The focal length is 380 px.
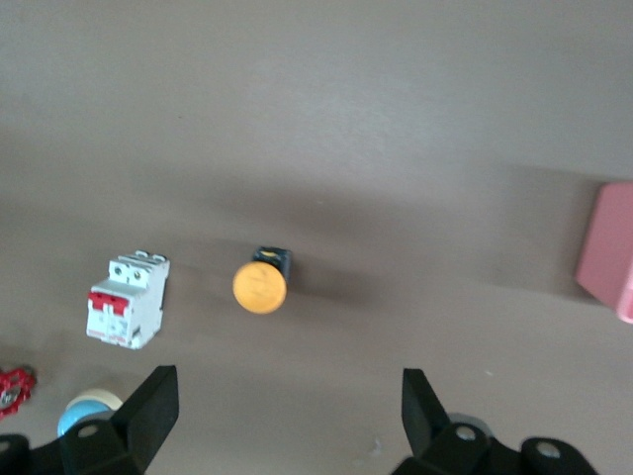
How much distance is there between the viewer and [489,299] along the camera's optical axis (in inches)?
14.27

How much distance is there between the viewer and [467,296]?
0.363 metres

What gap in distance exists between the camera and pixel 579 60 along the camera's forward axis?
0.319 meters

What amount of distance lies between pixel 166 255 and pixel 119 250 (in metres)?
0.048

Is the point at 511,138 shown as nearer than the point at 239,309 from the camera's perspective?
Yes

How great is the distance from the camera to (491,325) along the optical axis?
0.367 metres

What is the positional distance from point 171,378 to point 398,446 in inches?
13.11

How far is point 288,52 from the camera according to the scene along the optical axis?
0.328m

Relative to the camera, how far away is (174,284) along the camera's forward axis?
0.375 metres

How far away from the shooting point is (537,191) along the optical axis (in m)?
0.341

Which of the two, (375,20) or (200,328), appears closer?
(375,20)

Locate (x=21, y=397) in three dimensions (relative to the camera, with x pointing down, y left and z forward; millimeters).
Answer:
(161, 304, 387)

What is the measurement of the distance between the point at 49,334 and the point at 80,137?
0.207 meters

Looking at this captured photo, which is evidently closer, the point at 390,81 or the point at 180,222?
the point at 390,81

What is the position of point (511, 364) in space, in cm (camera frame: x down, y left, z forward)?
(12.4, -19.0, 37.4)

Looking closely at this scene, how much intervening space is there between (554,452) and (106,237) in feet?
1.265

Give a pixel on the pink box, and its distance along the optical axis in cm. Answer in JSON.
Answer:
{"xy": [611, 252], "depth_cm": 30.6}

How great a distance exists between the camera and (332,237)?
35.8 centimetres
